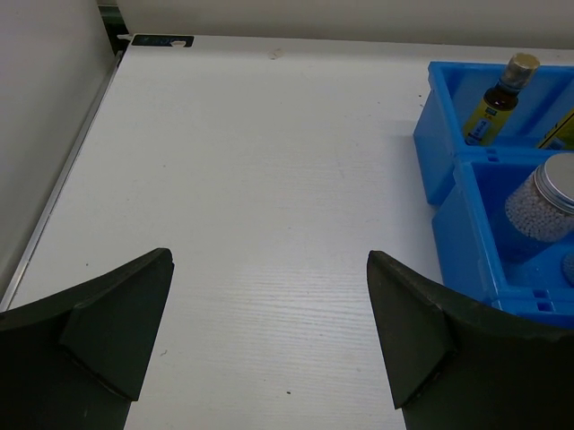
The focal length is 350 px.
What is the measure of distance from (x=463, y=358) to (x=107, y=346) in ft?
0.293

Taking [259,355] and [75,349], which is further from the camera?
[259,355]

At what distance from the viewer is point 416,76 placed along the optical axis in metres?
0.592

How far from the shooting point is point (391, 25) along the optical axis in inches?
25.26

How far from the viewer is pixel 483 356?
2.45 inches

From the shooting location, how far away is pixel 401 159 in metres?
0.496

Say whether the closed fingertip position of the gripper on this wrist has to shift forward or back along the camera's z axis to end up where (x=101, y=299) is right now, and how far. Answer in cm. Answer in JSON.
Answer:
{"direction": "back", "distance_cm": 5.6}

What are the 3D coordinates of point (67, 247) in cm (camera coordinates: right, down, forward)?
(-25.7, 3.5, 42.3)

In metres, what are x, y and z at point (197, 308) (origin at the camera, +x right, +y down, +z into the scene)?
(-0.090, 0.098, 0.383)

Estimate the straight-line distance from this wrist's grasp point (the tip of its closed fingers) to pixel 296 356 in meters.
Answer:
0.244

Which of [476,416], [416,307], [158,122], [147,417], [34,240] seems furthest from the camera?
[158,122]

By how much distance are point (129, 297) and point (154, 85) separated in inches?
21.79

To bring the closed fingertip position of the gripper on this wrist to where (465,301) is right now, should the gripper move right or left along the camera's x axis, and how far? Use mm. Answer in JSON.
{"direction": "right", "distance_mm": 52}

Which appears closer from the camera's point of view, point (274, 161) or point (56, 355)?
point (56, 355)

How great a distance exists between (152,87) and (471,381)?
0.619m

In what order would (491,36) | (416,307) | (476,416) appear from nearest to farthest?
(476,416) → (416,307) → (491,36)

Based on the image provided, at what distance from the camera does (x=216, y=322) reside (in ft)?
1.232

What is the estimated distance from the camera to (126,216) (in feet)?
1.460

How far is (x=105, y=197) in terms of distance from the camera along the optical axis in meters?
0.461

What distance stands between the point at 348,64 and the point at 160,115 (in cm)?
33.0

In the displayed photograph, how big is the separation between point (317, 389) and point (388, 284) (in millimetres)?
266

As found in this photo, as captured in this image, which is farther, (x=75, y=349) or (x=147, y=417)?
(x=147, y=417)

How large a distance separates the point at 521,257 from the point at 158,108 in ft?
1.723

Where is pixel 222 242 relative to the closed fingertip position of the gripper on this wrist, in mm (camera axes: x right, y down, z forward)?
(-64, 12, 277)

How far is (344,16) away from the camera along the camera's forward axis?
631 mm

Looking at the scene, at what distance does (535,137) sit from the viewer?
1.659 ft

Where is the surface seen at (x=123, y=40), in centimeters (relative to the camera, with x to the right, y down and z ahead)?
(-30.8, -34.9, 68.4)
